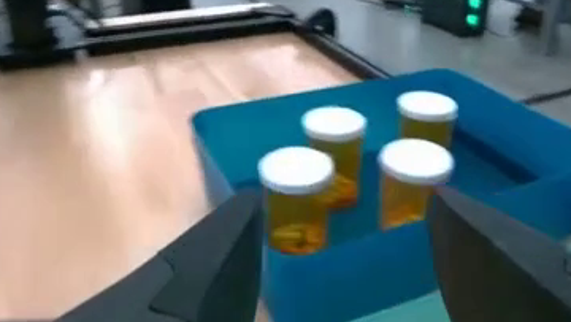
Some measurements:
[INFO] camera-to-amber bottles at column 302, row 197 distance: 31.5 cm
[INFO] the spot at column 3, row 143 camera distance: 50.0 cm
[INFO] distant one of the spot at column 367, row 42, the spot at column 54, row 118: the spot at column 367, row 42
